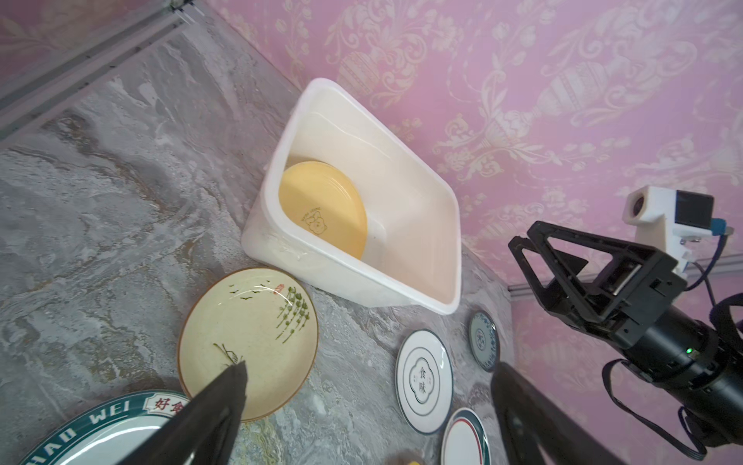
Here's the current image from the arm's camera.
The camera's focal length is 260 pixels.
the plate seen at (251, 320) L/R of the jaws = left
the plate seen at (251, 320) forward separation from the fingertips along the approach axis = 22 centimetres
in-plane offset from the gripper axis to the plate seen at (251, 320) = 16 centimetres to the left, 19 centimetres down
